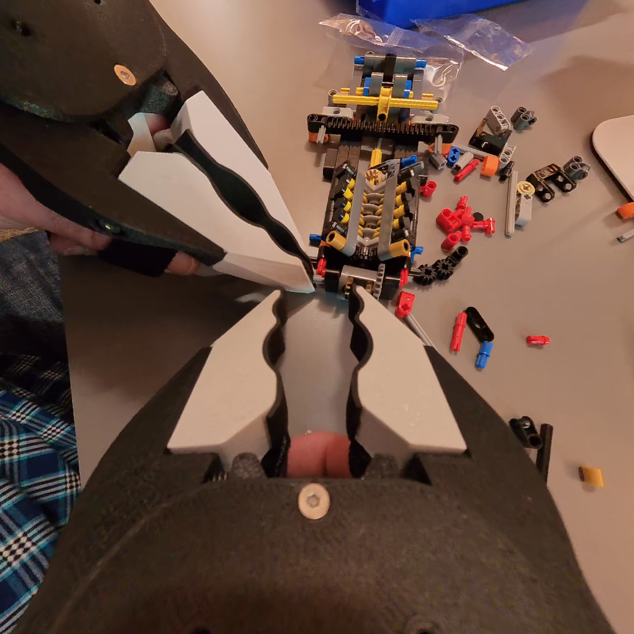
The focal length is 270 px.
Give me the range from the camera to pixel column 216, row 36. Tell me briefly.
Close to 236 mm.
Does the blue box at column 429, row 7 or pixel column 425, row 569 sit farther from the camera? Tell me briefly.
The blue box at column 429, row 7, by depth.
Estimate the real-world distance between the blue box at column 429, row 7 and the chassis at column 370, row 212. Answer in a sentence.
My estimate is 234 mm.
